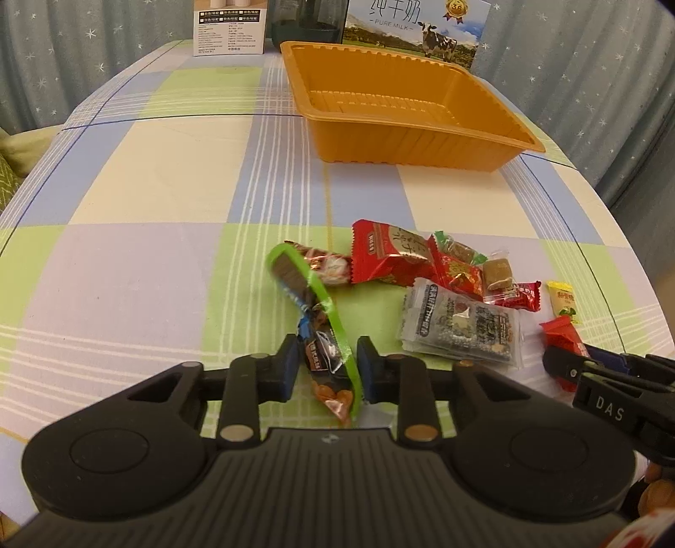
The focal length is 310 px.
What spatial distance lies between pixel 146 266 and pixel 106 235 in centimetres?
5.3

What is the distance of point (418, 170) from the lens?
0.970ft

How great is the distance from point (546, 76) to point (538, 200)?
2.470ft

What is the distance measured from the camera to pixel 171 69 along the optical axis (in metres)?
0.395

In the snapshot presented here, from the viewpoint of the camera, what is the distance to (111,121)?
28.8 centimetres

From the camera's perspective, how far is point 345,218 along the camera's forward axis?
240mm

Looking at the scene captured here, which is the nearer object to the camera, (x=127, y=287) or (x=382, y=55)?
(x=127, y=287)

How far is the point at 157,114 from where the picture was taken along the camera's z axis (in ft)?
0.994

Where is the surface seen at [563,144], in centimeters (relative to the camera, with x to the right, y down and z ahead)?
(88.1, -46.3, 87.6)

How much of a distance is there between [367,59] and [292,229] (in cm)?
28.1

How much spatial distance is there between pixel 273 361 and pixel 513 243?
249 millimetres

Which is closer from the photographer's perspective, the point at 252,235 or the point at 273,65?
the point at 252,235

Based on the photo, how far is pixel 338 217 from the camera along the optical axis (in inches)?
9.42

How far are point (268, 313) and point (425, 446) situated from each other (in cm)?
13.8

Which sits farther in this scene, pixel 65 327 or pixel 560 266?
pixel 560 266

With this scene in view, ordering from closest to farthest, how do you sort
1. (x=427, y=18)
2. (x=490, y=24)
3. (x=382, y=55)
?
(x=382, y=55), (x=427, y=18), (x=490, y=24)

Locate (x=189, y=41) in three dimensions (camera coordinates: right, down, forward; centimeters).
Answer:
(-31.4, -50.6, 52.1)

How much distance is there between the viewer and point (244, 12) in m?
0.397

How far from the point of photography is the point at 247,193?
0.241m

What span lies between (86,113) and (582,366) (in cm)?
58.4

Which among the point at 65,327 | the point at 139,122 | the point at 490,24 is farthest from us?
the point at 490,24

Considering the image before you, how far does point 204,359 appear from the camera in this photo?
0.159 metres

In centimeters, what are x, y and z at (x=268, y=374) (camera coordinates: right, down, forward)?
(-2.0, 3.5, 9.8)
